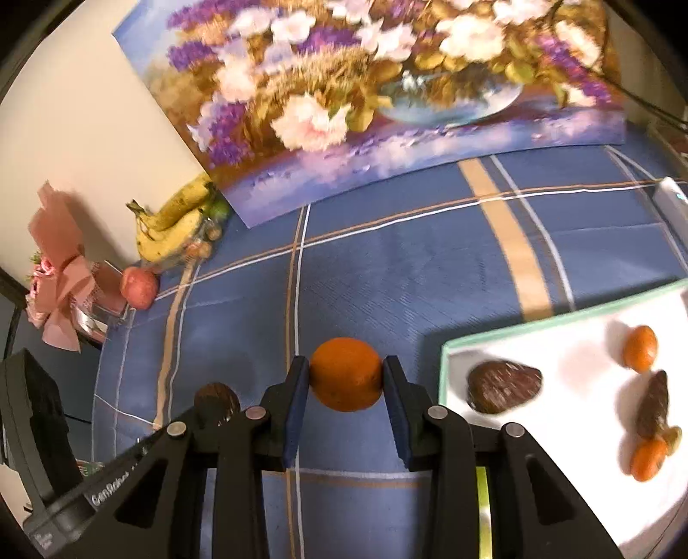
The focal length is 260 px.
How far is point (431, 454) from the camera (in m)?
0.065
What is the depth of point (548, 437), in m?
0.118
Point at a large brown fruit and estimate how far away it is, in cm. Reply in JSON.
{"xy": [498, 385], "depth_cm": 13.0}
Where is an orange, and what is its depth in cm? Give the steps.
Pixel: (345, 365)
Opposite edges: (345, 337), (345, 411)
Apparent size = 411 - 337 = 74 px
True size ~ 3.6 cm
Depth = focal length * true size / apparent size = 260 * 3.6 / 74 = 12.6 cm
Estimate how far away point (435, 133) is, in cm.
23.3
